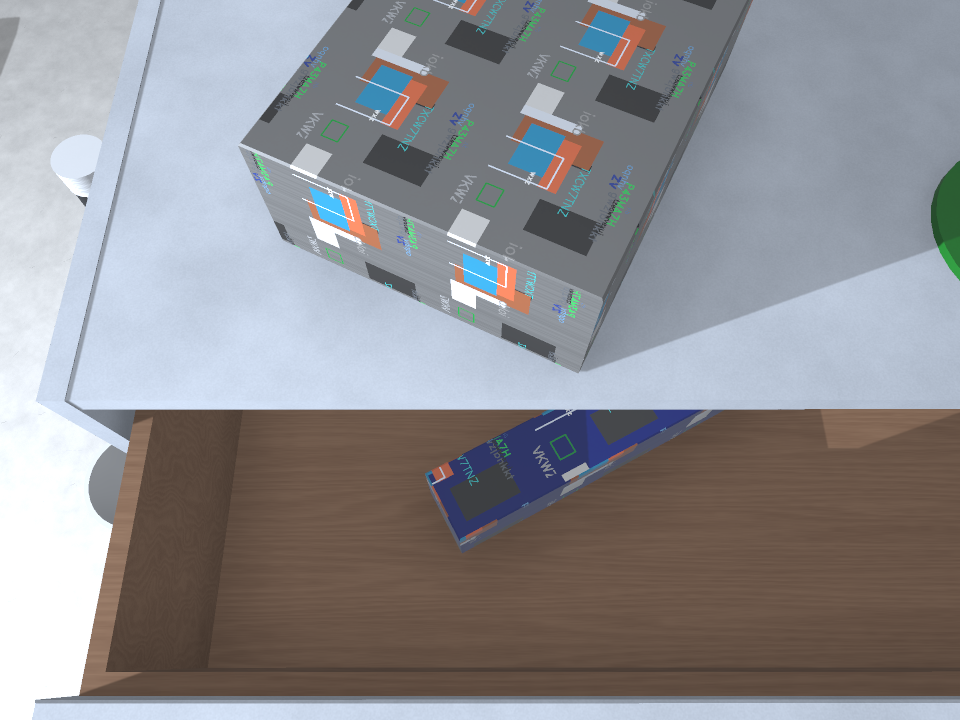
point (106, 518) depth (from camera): 45 cm
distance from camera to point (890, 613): 37 cm
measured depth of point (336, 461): 40 cm
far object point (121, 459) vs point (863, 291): point (121, 459)
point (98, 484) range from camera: 46 cm
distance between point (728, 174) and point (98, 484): 42 cm
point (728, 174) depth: 30 cm
